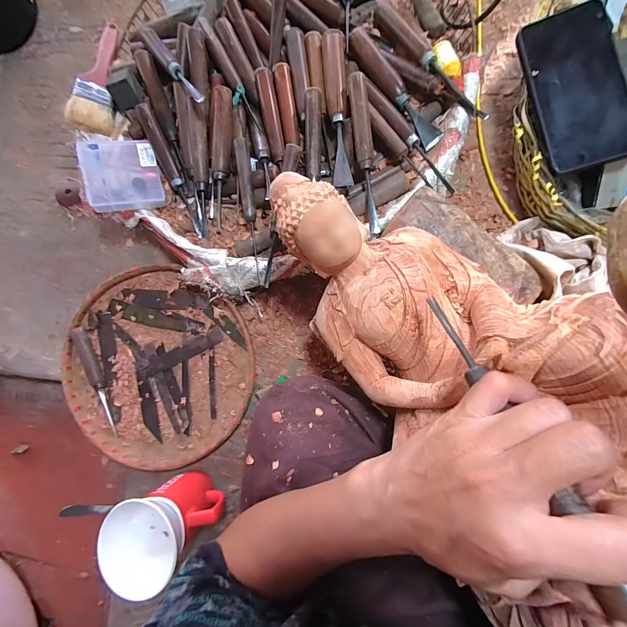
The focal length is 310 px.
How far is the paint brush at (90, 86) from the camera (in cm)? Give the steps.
Edge pixels: (110, 23), (104, 136)
Real size parallel to the image plane: about 15.1 cm
Apparent size = sqrt((110 - 104)^2 + (136 - 23)^2) = 113 px
Distance from the camera = focal length * real size / apparent size = 310 * 15.1 / 113 = 41.4 cm
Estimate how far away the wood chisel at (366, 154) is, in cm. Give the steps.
Edge pixels: (355, 71), (374, 235)
Real size parallel to the image plane: about 18.8 cm
Apparent size = sqrt((374 - 355)^2 + (235 - 71)^2) = 165 px
Distance from the camera = focal length * real size / apparent size = 310 * 18.8 / 165 = 35.3 cm
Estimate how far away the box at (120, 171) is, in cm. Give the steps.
Edge pixels: (81, 175), (160, 175)
Real size parallel to the image plane: about 10.3 cm
Apparent size = 160 - 81 = 79 px
Distance from the camera = focal length * real size / apparent size = 310 * 10.3 / 79 = 40.4 cm
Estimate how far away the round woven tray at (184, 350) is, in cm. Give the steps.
Edge pixels: (158, 265), (158, 472)
Real size parallel to the image plane: about 31.3 cm
Apparent size = 472 - 265 = 207 px
Distance from the camera = focal length * real size / apparent size = 310 * 31.3 / 207 = 46.9 cm
